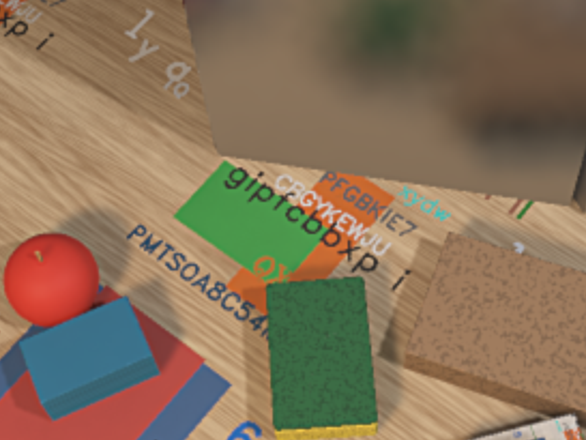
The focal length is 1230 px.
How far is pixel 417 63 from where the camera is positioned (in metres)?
0.698

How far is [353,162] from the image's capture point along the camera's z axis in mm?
808

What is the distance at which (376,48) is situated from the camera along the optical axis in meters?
0.693

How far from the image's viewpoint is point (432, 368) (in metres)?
0.738

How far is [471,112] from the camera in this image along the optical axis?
2.396 feet

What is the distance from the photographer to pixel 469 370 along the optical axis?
28.51 inches

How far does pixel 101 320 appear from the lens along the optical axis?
0.747m

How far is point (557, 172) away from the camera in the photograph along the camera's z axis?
0.769m
